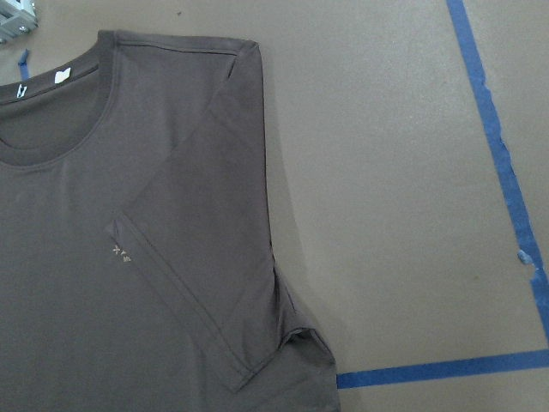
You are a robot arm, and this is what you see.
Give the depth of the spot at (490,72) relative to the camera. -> Close to 0.266 m.
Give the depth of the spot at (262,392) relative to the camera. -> Close to 0.281 m.
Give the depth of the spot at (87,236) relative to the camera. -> Close to 0.350 m.
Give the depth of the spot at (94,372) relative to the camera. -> Close to 0.327 m.
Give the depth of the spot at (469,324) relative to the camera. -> Close to 0.249 m.
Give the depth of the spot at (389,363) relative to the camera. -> Close to 0.260 m.
